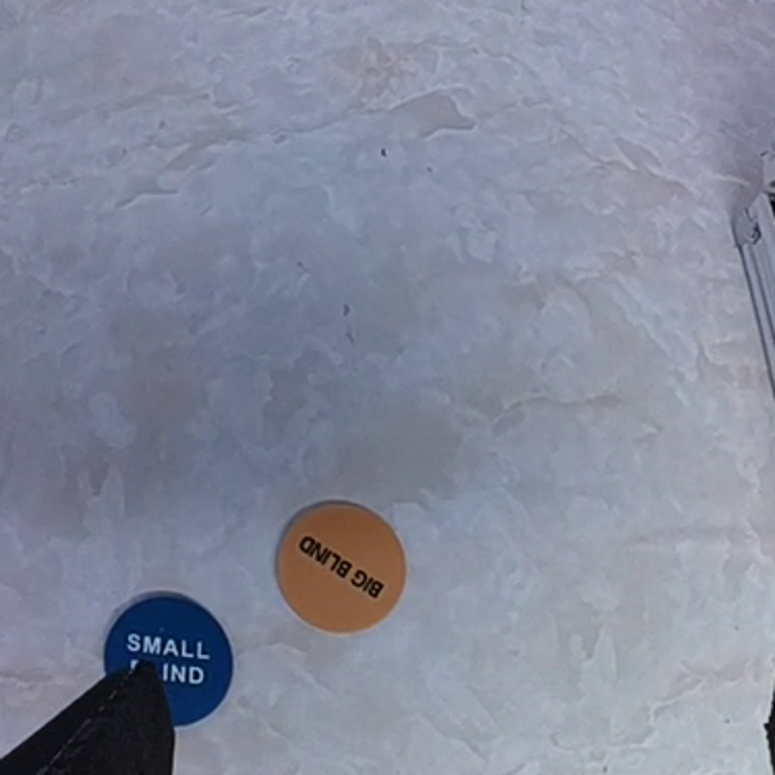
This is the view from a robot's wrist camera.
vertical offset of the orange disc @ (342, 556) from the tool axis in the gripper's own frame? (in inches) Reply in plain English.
The up/down offset of the orange disc @ (342, 556) from the tool axis, in the tool frame, is 4.0in down.
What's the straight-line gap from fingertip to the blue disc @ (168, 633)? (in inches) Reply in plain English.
The gap between the jaw tips and the blue disc @ (168, 633) is about 7.4in.
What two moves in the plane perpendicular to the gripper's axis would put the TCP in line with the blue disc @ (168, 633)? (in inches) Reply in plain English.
Aligning the claw with the blue disc @ (168, 633) in the tool frame takes 4.2in left and 4.4in down.
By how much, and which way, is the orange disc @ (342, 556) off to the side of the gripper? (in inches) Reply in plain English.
Compared with the fingertips, the orange disc @ (342, 556) sits off to the side by 1.7in left.
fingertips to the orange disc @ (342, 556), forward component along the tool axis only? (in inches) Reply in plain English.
The fingertips would draw level with the orange disc @ (342, 556) after a forward move of 5.7in.
